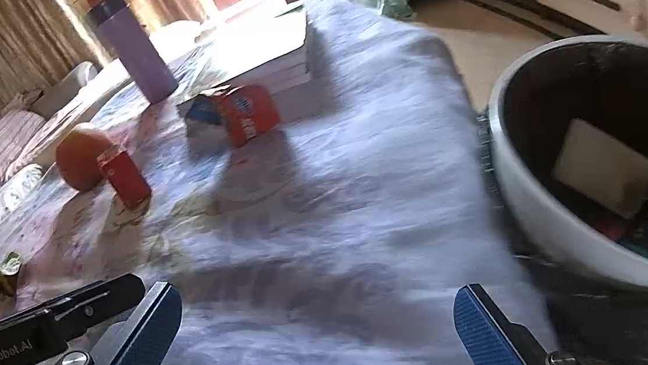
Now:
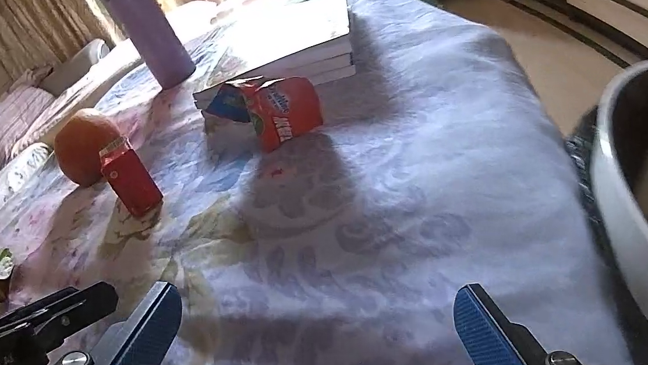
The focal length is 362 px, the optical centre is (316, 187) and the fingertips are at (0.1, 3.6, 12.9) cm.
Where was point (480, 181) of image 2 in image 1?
[393, 151]
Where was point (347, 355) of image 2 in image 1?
[287, 287]
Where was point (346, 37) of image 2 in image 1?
[302, 48]
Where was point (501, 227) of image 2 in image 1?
[405, 182]
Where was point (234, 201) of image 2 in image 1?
[209, 186]
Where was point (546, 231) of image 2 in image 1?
[441, 182]
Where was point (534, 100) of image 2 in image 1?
[453, 86]
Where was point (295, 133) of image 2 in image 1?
[259, 131]
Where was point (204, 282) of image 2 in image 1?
[184, 248]
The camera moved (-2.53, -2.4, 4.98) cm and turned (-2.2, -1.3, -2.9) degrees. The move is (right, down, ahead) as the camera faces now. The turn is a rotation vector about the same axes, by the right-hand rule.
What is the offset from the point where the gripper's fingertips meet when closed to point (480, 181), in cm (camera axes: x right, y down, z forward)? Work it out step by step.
Same point in image 1: (393, 151)
Lens distortion: too large to triangulate
Estimated depth ≈ 16.0 cm
Right of the camera ≈ 7.8 cm
Down from the camera ≈ -0.3 cm
Offset = (right, down, depth) − fingertips = (7.8, -0.3, 16.0) − (0.1, 3.6, 12.9) = (7.7, -3.9, 3.1) cm
If I closed now, would that point be between the fingertips? no
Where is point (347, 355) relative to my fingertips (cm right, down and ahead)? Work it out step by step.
Same point in image 1: (287, 287)
Lens distortion: too large to triangulate
Estimated depth ≈ 13.3 cm
Right of the camera ≈ 1.2 cm
Down from the camera ≈ 6.7 cm
Offset = (right, down, depth) − fingertips = (1.2, 6.7, 13.3) − (0.1, 3.6, 12.9) = (1.1, 3.1, 0.4) cm
If I closed now, would that point be between the fingertips? no
